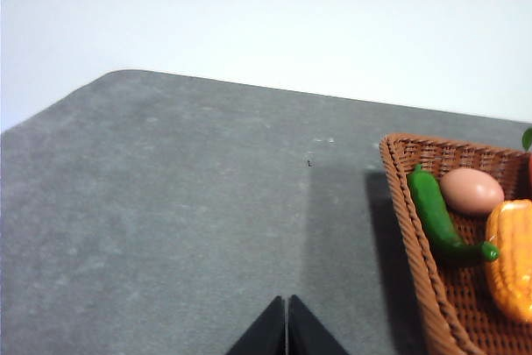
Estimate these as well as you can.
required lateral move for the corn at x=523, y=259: Right
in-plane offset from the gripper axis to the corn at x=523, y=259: Right 158mm, down 54mm
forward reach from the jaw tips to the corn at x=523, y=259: 136mm
